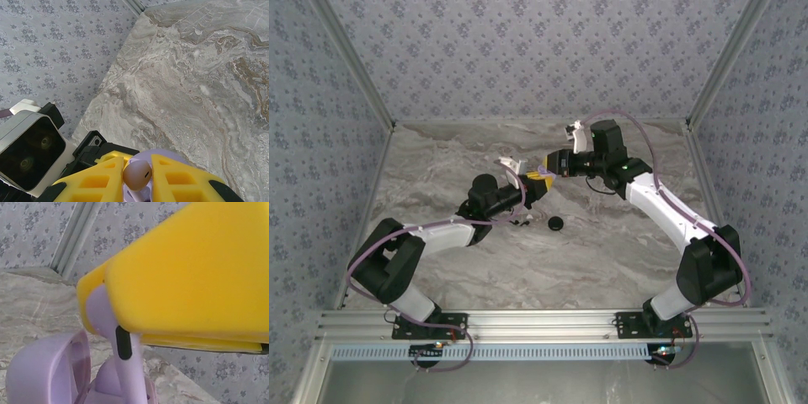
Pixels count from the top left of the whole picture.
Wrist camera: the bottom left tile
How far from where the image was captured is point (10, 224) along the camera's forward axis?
61.2 centimetres

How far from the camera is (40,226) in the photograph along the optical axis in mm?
690

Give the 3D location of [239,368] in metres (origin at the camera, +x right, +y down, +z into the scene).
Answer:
(0.220, 0.138, 0.664)

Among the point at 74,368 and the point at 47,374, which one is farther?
the point at 74,368

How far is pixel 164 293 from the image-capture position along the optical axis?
0.204 ft

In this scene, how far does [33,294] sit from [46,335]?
126 mm

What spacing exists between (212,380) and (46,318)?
39.0 cm

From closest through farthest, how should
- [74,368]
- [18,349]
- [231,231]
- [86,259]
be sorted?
[231,231] → [74,368] → [18,349] → [86,259]

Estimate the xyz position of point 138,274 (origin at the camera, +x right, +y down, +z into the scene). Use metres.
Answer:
(0.001, -0.006, 0.064)

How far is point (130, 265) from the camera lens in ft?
0.210

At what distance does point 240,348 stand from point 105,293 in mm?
56

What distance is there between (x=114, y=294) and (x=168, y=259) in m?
0.013

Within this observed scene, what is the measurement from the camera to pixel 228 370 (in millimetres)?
674

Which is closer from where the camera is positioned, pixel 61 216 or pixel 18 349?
pixel 18 349

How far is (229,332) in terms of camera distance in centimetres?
6.0

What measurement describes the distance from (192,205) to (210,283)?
0.59 inches

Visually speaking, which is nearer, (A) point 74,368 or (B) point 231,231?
(B) point 231,231

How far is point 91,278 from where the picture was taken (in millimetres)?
81

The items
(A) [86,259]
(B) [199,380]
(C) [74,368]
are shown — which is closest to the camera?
(C) [74,368]

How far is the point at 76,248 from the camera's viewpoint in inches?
31.30

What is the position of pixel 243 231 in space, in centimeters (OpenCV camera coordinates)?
(1.9, -1.3, 5.8)

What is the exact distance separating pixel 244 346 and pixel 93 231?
715mm

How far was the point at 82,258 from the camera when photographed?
2.633 ft
